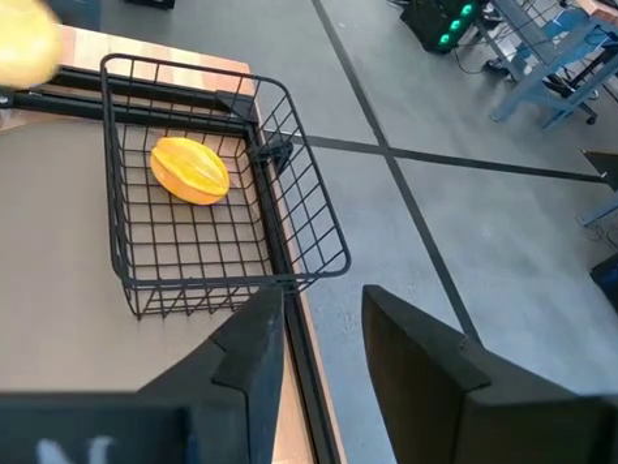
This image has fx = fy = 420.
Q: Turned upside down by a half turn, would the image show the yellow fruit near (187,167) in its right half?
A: Yes
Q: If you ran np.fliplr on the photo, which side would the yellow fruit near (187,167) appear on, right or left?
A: Right
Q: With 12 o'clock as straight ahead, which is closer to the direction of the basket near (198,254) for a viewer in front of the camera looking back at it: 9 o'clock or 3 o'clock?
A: 3 o'clock
